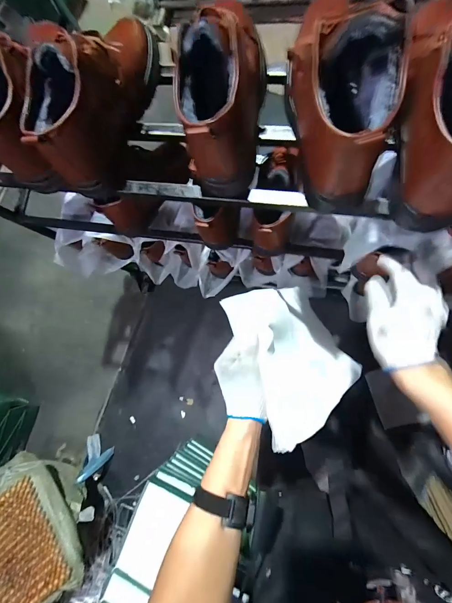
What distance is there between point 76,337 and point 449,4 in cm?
183.0

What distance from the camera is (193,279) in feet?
2.904

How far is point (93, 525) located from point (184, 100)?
74.21 inches

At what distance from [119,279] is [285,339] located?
1.346m

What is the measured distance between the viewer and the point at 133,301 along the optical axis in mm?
1548

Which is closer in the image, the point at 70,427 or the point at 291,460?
the point at 291,460

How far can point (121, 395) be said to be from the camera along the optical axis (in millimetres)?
1544

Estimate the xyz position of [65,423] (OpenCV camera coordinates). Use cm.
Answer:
(-90.9, 69.0, 159.5)

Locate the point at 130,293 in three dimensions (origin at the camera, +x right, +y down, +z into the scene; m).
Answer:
(-0.518, -0.046, 1.529)

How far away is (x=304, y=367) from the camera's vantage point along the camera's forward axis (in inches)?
22.01

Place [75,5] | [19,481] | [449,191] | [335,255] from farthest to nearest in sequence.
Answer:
[75,5] → [19,481] → [335,255] → [449,191]

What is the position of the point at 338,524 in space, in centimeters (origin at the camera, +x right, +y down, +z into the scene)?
(18.9, 37.5, 47.5)

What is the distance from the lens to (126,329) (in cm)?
155.7

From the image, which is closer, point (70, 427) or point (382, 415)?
point (382, 415)

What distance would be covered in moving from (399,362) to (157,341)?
1333mm

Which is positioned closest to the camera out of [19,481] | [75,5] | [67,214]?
[67,214]

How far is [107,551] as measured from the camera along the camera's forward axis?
141.4cm

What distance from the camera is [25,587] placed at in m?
1.071

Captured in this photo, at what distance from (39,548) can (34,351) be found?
3.104 feet

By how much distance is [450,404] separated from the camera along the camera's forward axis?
34.9 centimetres

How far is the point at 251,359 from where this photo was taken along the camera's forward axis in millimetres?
430

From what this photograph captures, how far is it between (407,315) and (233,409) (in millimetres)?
280

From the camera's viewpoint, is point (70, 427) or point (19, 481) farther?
point (70, 427)
